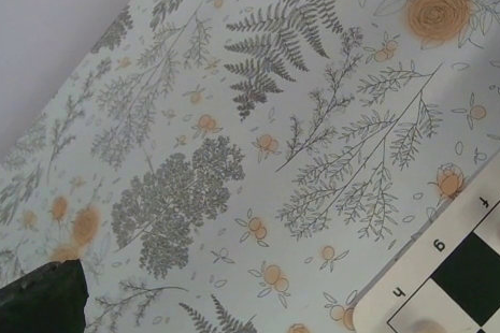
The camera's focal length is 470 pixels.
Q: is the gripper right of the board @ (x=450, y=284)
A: No.
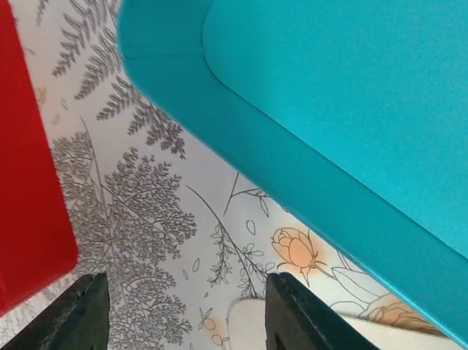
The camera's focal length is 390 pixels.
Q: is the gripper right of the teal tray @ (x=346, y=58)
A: No.
